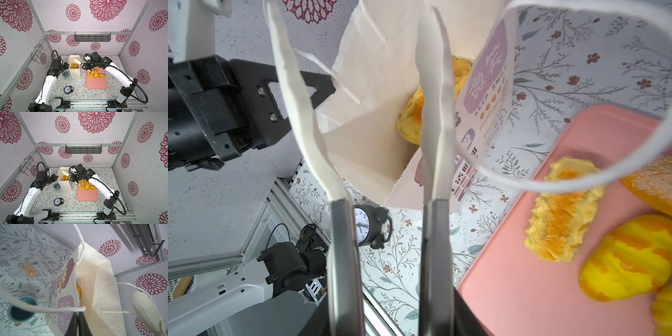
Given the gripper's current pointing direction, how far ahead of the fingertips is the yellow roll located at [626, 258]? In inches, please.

4.3 inches ahead.

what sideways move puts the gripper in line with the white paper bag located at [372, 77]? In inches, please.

About 0.8 inches left, I think.

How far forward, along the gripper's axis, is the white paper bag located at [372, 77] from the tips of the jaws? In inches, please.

About 7.6 inches, forward only.

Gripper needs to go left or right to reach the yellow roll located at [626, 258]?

Right, no doubt.

